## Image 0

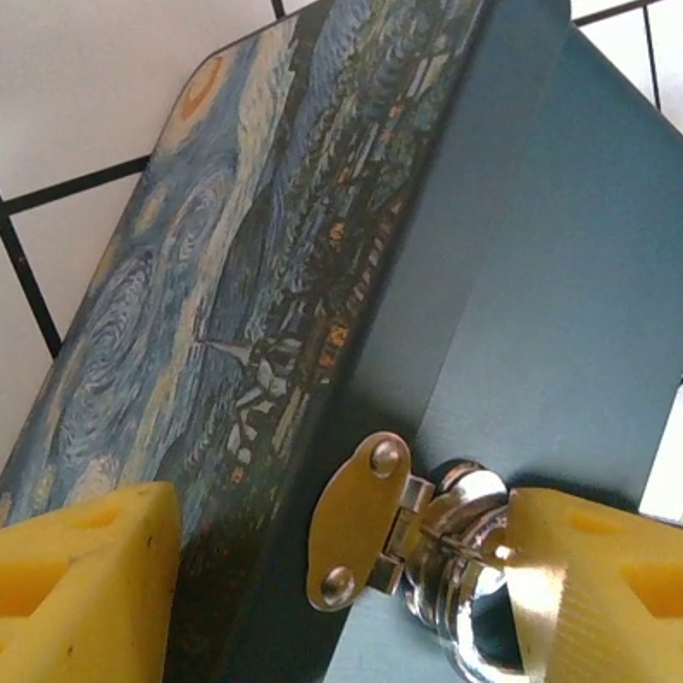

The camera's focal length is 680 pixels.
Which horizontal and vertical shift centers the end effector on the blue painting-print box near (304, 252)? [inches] Move 0.2 inches to the left and 1.2 inches up.
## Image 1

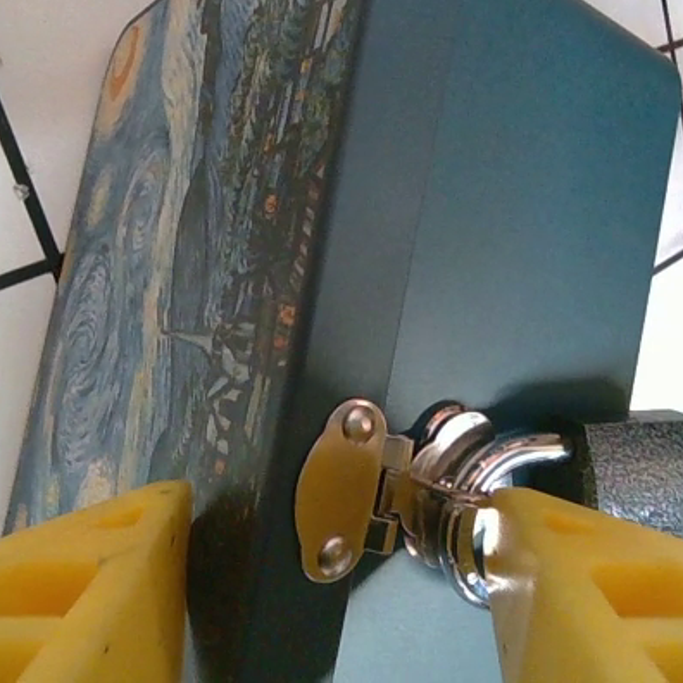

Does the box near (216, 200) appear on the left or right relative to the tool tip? The answer is left.
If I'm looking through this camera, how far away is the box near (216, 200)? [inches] I'd say 4.5 inches.
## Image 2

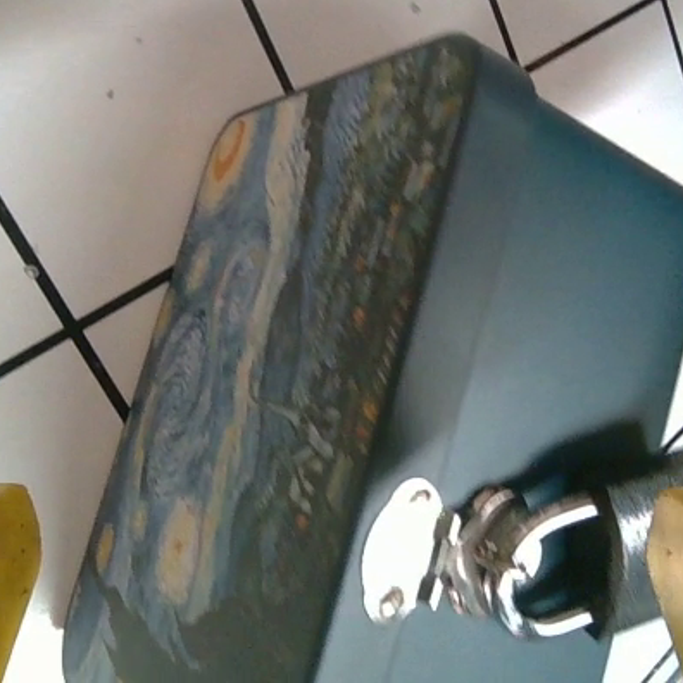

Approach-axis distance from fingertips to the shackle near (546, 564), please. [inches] Estimated 0.8 inches.
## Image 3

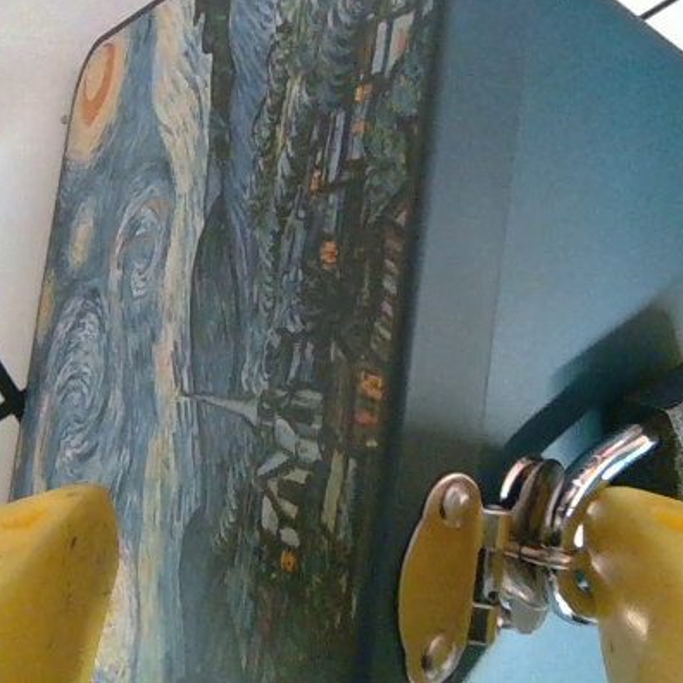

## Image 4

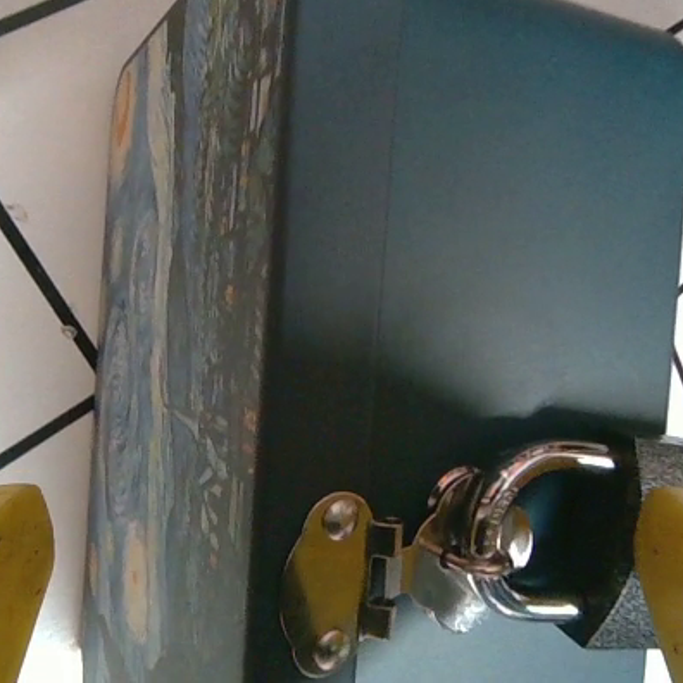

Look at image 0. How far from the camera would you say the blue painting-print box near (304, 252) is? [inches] Close to 4.0 inches.
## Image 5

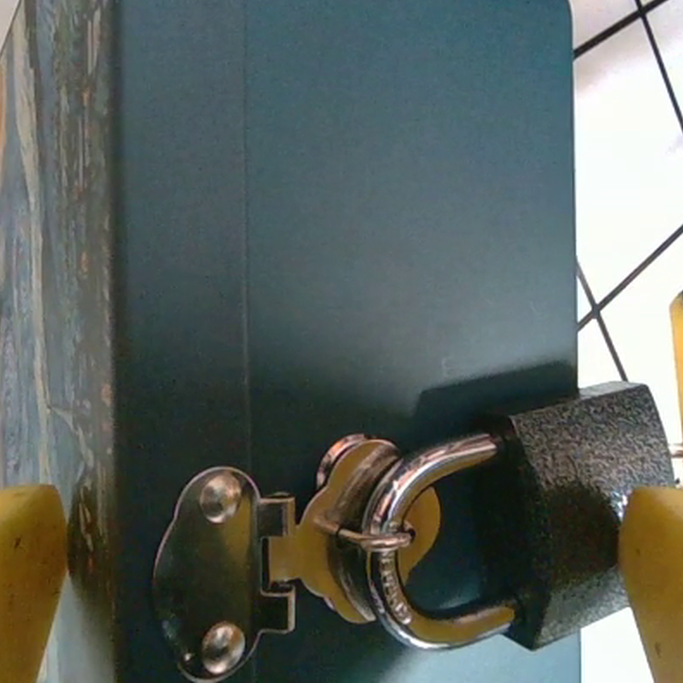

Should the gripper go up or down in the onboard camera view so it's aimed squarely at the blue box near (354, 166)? Needs to go up.
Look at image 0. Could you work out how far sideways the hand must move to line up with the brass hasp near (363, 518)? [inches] 0.1 inches to the right or so.
